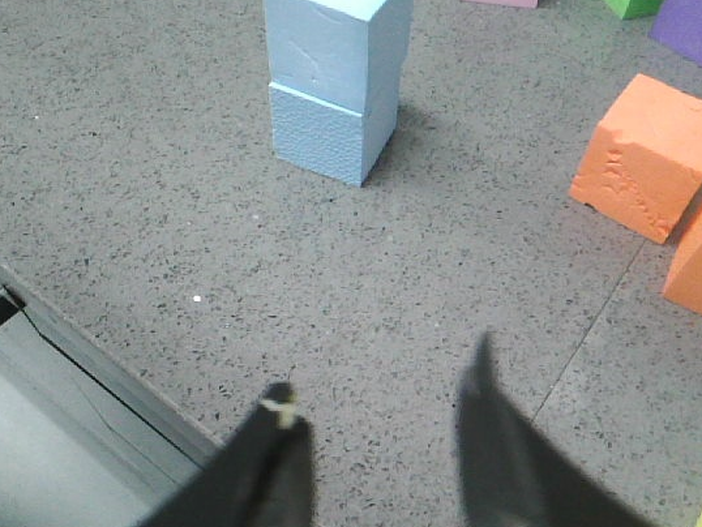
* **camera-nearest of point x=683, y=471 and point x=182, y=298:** point x=683, y=471
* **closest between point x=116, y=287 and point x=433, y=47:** point x=116, y=287
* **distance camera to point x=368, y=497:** 292 millimeters
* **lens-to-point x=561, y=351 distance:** 337 millimeters
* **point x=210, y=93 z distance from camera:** 446 millimeters
